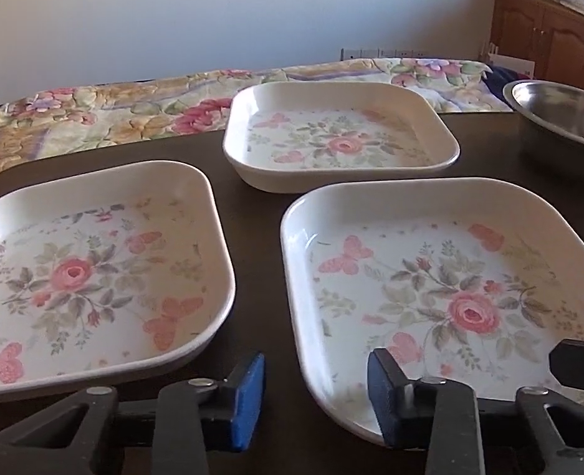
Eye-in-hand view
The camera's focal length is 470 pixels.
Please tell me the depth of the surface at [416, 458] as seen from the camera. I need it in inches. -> 5.6 in.
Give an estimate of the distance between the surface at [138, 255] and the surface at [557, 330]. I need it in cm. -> 20.4 cm.
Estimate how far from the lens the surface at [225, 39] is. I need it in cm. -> 184.6 cm.
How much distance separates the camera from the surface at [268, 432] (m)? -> 0.154 m.
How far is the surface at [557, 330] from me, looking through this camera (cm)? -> 17.8 cm.
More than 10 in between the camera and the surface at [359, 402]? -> No.
